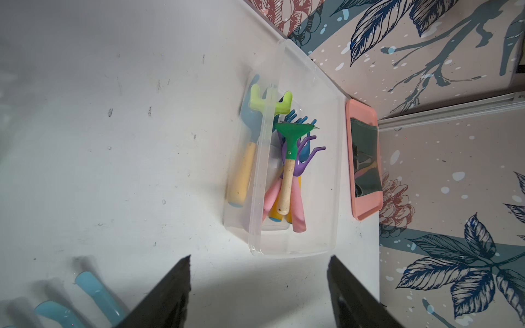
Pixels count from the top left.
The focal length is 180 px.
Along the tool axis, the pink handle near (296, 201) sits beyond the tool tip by 21.8 centimetres.
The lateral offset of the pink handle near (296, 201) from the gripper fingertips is 7.0 centimetres right.
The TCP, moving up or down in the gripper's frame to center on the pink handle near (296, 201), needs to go 13.5 centimetres down.
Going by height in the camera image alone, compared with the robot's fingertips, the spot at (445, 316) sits lower.
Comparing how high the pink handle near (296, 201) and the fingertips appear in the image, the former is higher.
